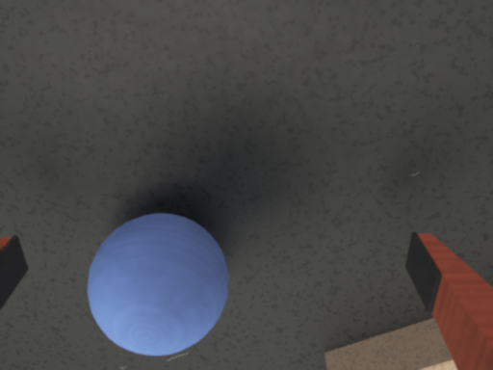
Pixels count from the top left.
How far am I from the ball, measured at the fingertips? (in centimeters) Digits only.
1.8
From fingertips to pixel (331, 239), what's the distance? (in centimeters) Digits only.
5.4
Tell me the gap between the fingertips and pixel (404, 233). (in centimeters) Digits only.
7.3
how much to nudge the hand left or right for pixel (159, 38)
(in centimeters) Digits only. Positive means left.
+1.6
Pixel (159, 38) is how far from the camera? (in centimeters) Digits only.
11.9
